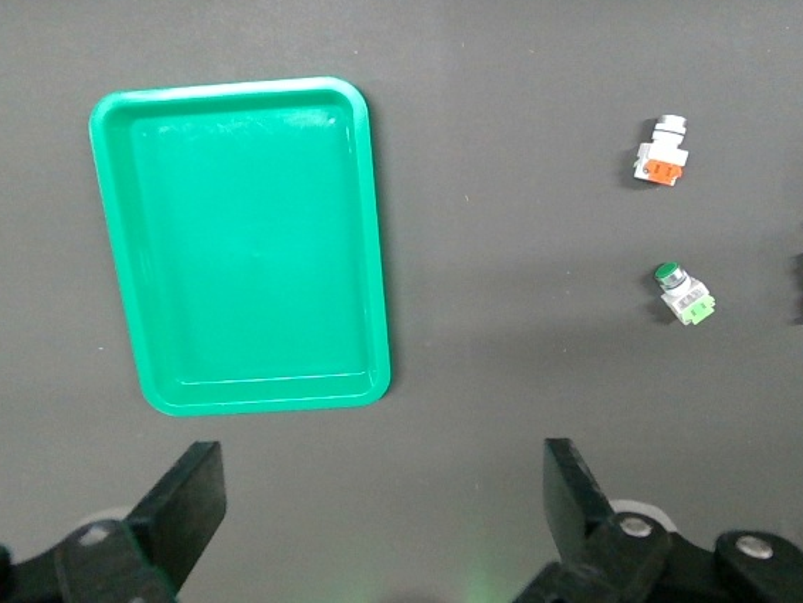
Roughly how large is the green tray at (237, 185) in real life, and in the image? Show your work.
Physical span: about 33.3 cm
Edges: (225, 84), (254, 412)
Span in pixels = sqrt((254 - 225)^2 + (412 - 84)^2) = 329 px
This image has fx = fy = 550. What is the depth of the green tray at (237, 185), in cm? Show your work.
Distance = focal length * physical span / span in pixels = 550 * 33.3 / 329 = 55.7 cm
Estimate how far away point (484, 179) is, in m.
0.553
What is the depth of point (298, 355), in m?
0.596
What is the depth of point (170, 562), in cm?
12.0
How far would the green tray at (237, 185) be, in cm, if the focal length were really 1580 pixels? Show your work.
Distance = focal length * physical span / span in pixels = 1580 * 33.3 / 329 = 159.9 cm
